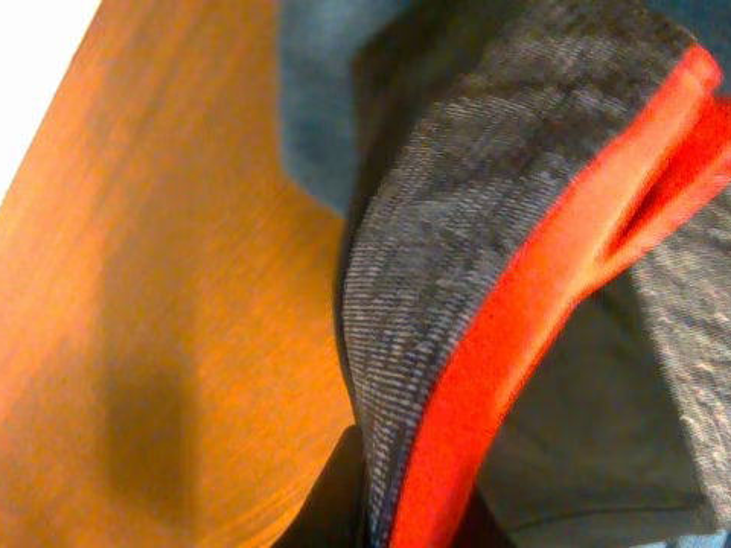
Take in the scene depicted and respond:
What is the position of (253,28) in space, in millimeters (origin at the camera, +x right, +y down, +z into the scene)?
(-77, -171, 345)

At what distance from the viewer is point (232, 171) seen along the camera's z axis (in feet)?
1.21

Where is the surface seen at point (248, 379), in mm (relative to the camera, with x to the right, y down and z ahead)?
(-88, 81, 382)

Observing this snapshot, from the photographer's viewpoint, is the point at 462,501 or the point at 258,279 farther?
the point at 258,279

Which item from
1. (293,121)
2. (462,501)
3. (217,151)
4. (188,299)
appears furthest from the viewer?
(188,299)

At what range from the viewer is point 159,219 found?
0.41 m

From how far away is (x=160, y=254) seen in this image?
41.4 cm

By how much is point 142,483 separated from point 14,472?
0.716 feet

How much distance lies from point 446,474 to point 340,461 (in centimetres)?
1.7

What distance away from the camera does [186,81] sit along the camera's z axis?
38.0 centimetres

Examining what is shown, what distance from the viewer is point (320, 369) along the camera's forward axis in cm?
34.8

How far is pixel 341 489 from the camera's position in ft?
0.22

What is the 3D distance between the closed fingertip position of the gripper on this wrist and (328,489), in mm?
30

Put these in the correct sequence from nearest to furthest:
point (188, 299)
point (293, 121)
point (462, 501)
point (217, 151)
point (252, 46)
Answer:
1. point (462, 501)
2. point (293, 121)
3. point (252, 46)
4. point (217, 151)
5. point (188, 299)

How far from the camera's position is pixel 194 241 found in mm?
394

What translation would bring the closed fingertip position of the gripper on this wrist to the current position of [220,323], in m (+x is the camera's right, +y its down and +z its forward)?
(-0.117, 0.004, 0.295)

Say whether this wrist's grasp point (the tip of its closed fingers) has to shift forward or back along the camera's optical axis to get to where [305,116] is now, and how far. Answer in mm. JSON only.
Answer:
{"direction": "forward", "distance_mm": 182}

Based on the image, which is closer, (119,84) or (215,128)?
(215,128)

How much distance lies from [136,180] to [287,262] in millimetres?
166

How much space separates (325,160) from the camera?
0.27 m

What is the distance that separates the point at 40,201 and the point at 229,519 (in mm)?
345

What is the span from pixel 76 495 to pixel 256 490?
0.807ft

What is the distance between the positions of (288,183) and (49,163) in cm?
27.7

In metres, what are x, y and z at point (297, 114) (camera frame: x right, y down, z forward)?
(-0.038, -0.090, 0.281)

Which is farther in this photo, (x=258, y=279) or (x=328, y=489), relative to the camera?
(x=258, y=279)

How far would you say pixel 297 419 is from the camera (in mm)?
363

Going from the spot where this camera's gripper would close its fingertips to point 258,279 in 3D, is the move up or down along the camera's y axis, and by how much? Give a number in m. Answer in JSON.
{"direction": "up", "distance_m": 0.031}
